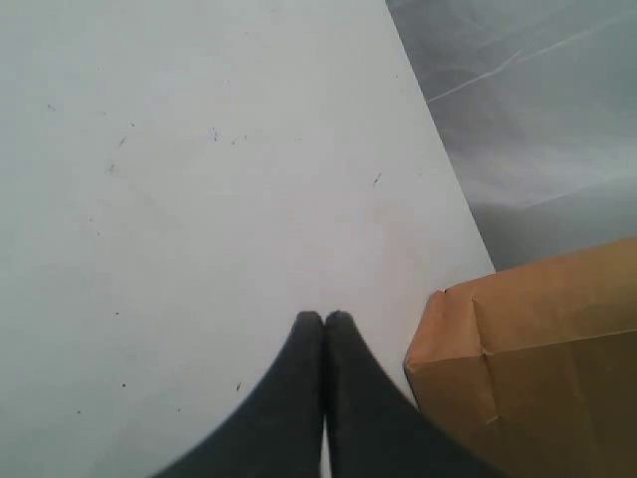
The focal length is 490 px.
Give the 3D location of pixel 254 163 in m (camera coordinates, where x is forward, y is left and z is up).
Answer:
(0.323, 0.041, 0.035)

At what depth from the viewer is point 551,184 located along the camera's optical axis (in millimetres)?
736

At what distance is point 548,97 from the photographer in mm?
696

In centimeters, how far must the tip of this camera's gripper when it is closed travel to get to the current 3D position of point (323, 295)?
23.4

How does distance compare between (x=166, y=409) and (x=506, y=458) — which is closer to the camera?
(x=166, y=409)

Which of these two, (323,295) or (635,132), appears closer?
(323,295)

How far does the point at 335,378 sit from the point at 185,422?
16.6 centimetres

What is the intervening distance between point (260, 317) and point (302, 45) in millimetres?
250

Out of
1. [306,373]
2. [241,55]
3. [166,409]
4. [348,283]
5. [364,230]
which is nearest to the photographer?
[306,373]

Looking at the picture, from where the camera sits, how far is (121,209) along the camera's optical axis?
0.227 m

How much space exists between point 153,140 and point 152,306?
3.38 inches

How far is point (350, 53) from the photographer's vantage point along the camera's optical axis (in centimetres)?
51.1

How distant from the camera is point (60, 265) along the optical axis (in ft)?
0.641

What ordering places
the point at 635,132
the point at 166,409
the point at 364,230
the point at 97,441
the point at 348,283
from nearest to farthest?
1. the point at 97,441
2. the point at 166,409
3. the point at 348,283
4. the point at 364,230
5. the point at 635,132

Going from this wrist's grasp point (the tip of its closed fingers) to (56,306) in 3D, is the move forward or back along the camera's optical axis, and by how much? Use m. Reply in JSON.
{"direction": "forward", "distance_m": 0.070}

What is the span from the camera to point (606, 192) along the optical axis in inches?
28.02

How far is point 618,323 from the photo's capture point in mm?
354

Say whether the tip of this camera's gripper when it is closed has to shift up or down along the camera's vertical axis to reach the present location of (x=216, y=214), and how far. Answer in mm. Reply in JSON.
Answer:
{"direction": "up", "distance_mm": 33}

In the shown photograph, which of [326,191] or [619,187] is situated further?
[619,187]

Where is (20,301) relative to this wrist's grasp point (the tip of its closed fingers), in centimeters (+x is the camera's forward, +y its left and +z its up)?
(6.0, 10.9, 0.1)

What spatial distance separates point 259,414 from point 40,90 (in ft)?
0.629

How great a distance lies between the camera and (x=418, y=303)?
490 millimetres

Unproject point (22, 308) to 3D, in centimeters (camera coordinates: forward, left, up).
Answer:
(18.0, 10.7, -3.3)

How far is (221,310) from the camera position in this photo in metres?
0.263

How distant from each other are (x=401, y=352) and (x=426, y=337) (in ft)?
0.111

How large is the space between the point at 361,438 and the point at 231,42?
1.038 feet

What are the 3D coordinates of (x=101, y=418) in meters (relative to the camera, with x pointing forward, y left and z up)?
(0.193, 0.084, -0.079)
